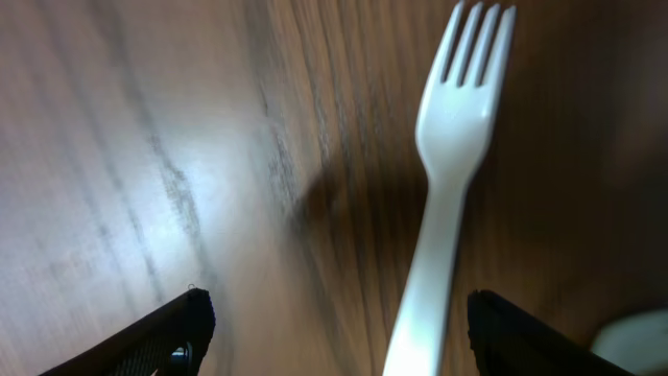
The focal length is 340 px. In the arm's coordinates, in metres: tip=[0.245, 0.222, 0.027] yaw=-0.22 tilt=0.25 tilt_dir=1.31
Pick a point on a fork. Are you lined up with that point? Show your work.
Fork: pixel (462, 89)
Going straight down, the gripper lands at: (333, 254)
Gap right in the image ~ 0.045 m
Gap up in the image ~ 0.063 m
Image right, in the arm's axes = (cos(yaw), sin(yaw)) = (cos(-0.22), sin(-0.22)) = (0.976, -0.218)
Image up, in the arm's axes = (-sin(yaw), cos(yaw)) = (0.218, 0.976)
Move = gap right * image right + gap up * image up = 0.045 * (0.976, -0.218) + 0.063 * (0.218, 0.976) = (0.058, 0.052) m
Target = tip + move = (0.245, 0.222) + (0.058, 0.052) = (0.303, 0.274) m
Length of the move = sqrt(0.058**2 + 0.052**2) = 0.078 m
Lined up (within 0.02 m)? 0.078 >= 0.02, so no
